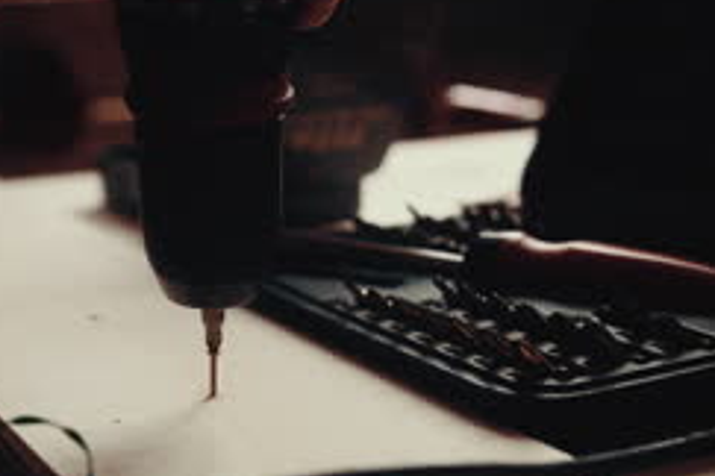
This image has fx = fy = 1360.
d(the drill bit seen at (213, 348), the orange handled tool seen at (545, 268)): 0.13 m
